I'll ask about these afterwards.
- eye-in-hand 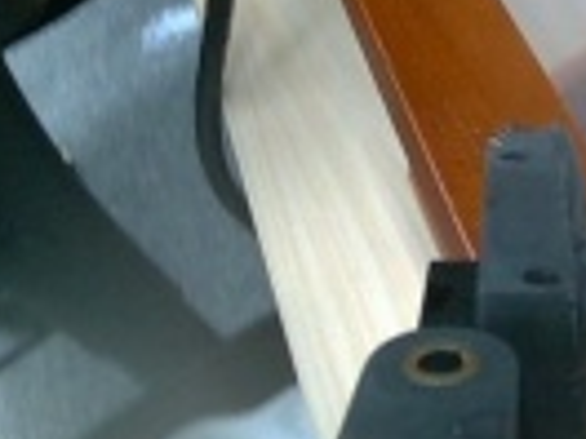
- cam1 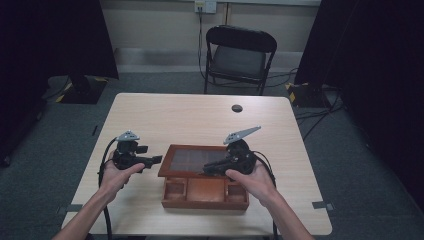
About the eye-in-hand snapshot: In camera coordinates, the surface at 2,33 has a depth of 0.4m.
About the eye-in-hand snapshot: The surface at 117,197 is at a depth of 1.7m.
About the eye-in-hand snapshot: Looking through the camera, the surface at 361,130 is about 0.4m away.
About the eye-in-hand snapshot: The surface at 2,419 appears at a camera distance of 1.7m.
